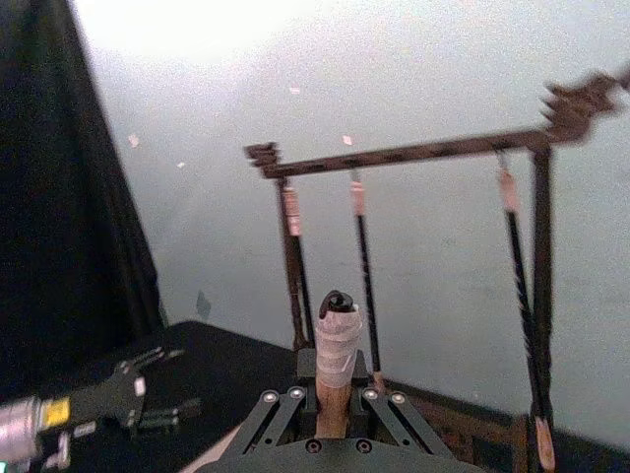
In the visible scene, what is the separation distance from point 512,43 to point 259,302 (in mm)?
587

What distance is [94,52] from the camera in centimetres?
93.6

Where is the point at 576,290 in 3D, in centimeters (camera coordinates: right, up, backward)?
(27.4, -5.5, -39.9)

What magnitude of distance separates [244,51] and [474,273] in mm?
479

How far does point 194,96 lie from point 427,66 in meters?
0.464

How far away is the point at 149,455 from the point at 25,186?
69.9 cm

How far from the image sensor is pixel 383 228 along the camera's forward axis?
0.534 m

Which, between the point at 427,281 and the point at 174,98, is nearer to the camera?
the point at 427,281

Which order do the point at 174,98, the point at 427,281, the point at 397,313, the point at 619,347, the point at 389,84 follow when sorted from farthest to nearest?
1. the point at 174,98
2. the point at 397,313
3. the point at 427,281
4. the point at 389,84
5. the point at 619,347

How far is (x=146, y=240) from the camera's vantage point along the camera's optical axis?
3.338 ft

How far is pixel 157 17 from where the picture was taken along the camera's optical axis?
2.418 ft

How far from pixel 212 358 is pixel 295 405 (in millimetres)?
679

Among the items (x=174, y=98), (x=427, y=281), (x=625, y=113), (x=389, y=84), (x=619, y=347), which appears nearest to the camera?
(x=625, y=113)

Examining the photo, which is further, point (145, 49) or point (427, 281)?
point (145, 49)

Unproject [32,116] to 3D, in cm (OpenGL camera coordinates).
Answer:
(-64.8, 27.8, -88.8)

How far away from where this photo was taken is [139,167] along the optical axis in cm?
94.1

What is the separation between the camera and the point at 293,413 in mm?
124

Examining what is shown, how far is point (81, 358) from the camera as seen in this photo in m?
0.948

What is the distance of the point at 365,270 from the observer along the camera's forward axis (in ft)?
1.160

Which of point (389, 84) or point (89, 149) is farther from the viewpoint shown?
point (89, 149)

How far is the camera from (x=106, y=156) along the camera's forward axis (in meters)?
0.972

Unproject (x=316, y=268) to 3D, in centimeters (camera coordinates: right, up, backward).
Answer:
(0.6, -5.2, -63.9)

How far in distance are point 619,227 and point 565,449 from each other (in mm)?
245
